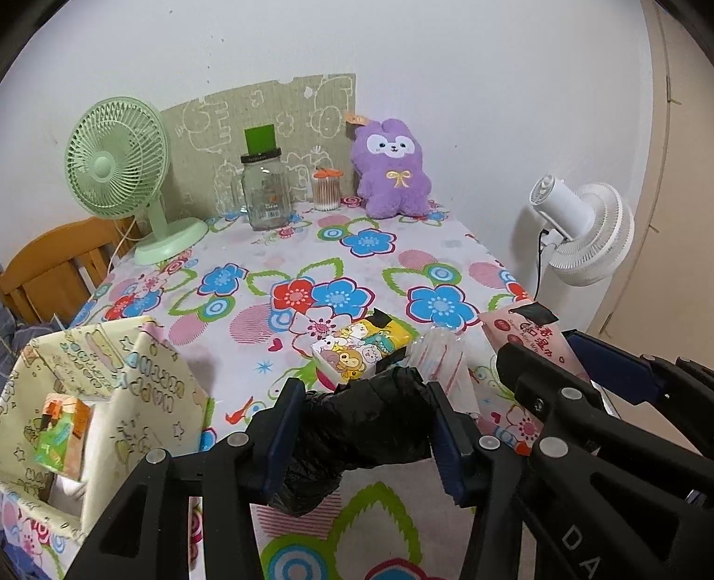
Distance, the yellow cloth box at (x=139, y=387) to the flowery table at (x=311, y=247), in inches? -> Approximately 13.1 inches.
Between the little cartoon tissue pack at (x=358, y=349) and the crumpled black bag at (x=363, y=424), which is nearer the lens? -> The crumpled black bag, by the look of it.
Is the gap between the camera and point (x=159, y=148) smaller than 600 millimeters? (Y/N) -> Y.
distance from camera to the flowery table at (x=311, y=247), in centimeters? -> That's 42.7 centimeters.
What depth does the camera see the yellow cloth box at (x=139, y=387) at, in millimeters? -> Approximately 122 millimeters.
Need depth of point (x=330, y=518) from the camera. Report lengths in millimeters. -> Estimated at 137 millimeters.
